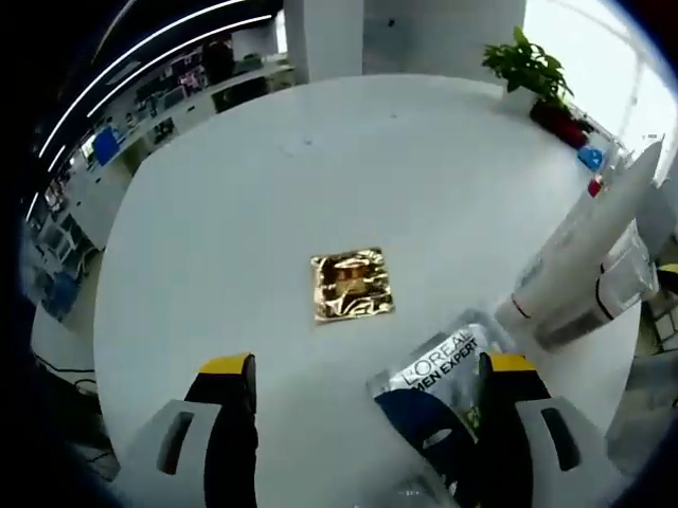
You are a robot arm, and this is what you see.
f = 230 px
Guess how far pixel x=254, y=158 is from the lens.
approximately 0.316 m
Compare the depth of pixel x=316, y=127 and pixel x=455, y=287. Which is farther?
pixel x=316, y=127
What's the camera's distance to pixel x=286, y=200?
approximately 0.249 m
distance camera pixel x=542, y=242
approximately 0.211 m
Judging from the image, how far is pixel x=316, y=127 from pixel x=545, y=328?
approximately 0.460 m
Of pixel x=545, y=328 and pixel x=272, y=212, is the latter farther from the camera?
yep
